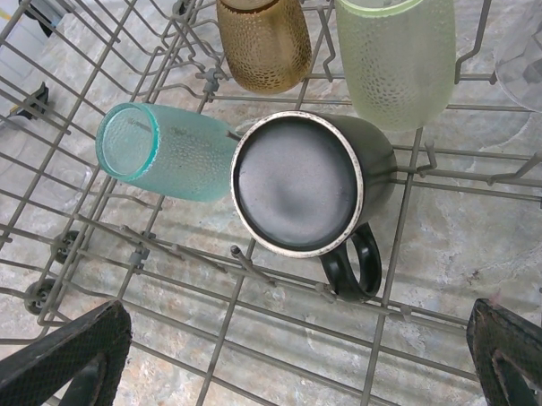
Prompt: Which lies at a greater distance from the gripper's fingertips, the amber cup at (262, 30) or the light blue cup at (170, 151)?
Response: amber cup

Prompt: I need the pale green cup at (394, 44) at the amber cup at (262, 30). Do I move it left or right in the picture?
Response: left

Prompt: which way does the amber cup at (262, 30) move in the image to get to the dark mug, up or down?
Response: down

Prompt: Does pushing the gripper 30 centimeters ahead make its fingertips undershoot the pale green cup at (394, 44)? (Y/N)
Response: N

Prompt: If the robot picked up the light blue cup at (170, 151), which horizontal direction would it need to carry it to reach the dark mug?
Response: right

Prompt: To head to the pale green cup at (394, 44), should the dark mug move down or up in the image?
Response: up

